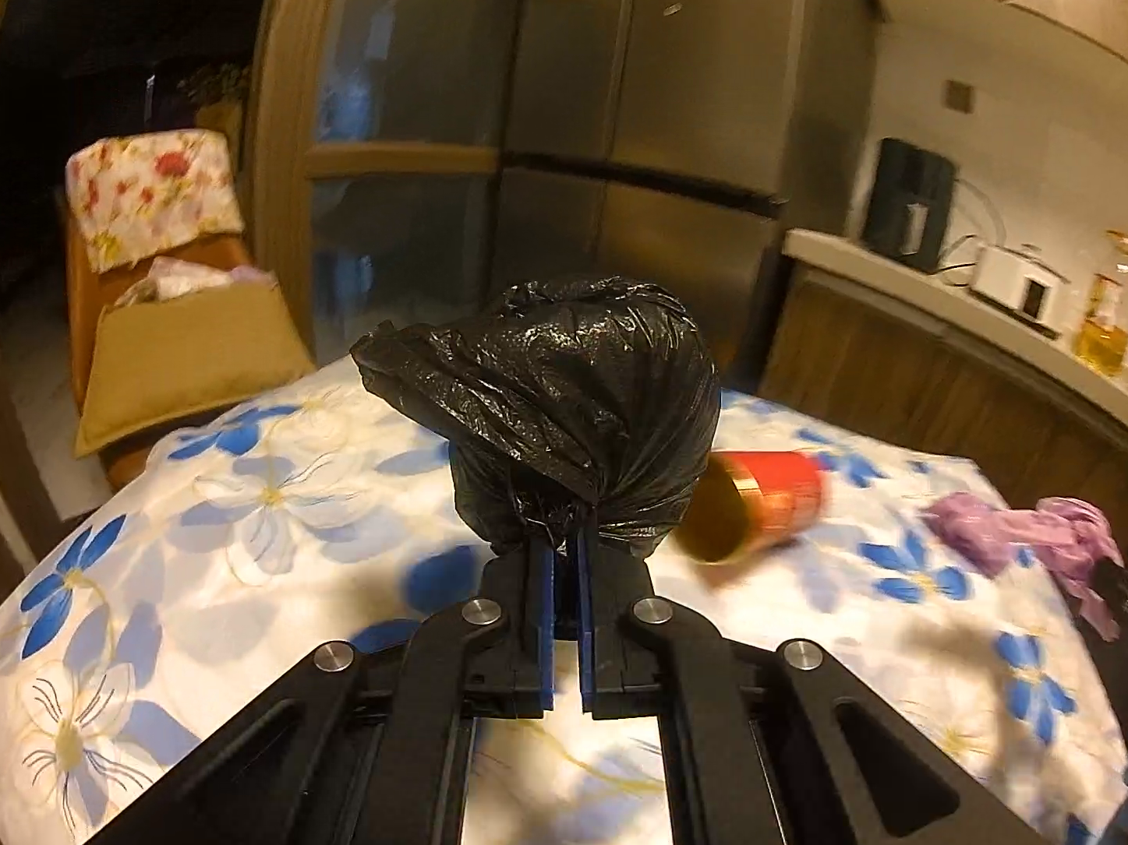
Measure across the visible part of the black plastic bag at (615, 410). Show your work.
Physical span ~ 7.2 cm
Opposite edges: (450, 458), (718, 381)
Span in pixels = sqrt((718 - 450)**2 + (458 - 381)**2) = 279 px
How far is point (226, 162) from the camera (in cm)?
75.3
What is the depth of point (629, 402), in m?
0.110
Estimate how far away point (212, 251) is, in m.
0.756
